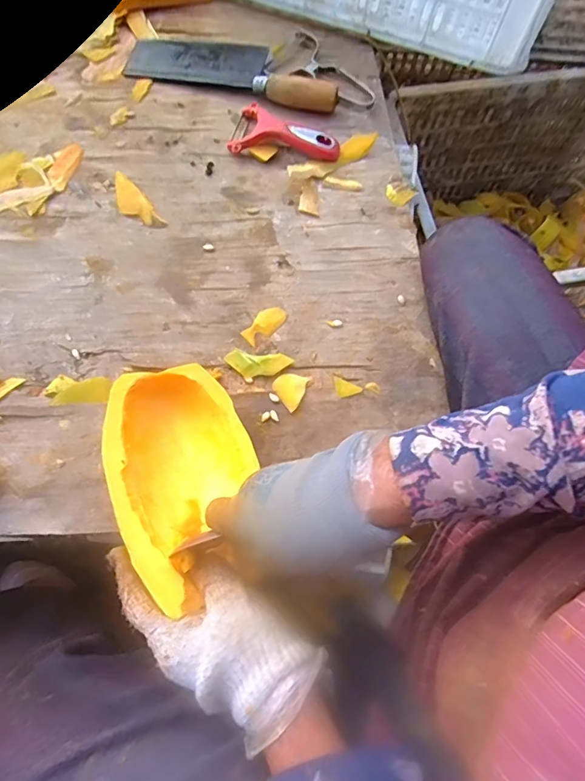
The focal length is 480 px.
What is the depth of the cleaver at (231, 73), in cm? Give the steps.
Opposite edges: (132, 50), (337, 91)
True span ≈ 25.2 cm
Span in the image = √((337 - 132)² + (91 - 50)²) = 209 px
Depth = focal length × true span / span in the image = 480 × 25.2 / 209 = 57.9 cm
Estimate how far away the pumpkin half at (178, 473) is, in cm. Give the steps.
Opposite edges: (133, 371), (197, 610)
True span ≈ 19.9 cm
Span in the image = √((197 - 133)² + (610 - 371)²) = 247 px
Depth = focal length × true span / span in the image = 480 × 19.9 / 247 = 38.7 cm
